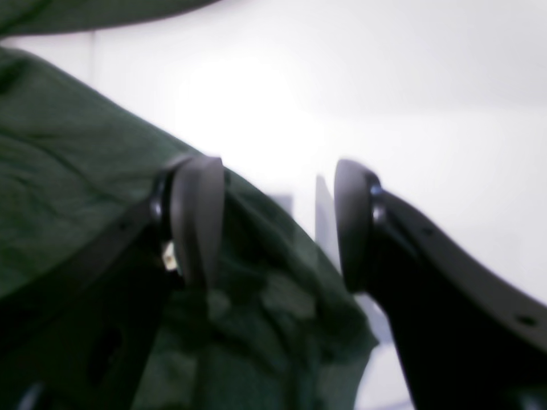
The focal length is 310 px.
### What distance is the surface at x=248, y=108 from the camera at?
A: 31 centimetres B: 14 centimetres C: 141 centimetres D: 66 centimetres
B: 14 centimetres

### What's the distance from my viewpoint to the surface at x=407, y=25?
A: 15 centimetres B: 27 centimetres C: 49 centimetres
A: 15 centimetres

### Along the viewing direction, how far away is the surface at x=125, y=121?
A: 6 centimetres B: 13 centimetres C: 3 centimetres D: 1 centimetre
B: 13 centimetres

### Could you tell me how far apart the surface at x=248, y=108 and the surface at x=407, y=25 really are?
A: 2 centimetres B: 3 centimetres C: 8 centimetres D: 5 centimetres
C: 8 centimetres

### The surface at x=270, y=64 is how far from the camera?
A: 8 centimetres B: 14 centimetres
B: 14 centimetres

